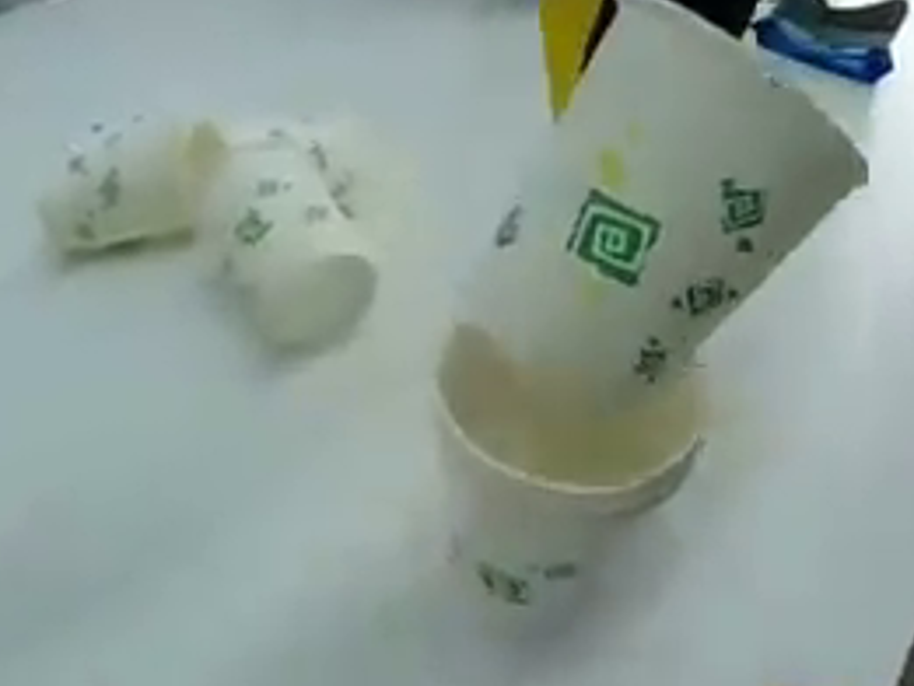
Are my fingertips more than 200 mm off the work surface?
no
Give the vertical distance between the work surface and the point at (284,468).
0 mm
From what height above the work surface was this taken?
231 mm
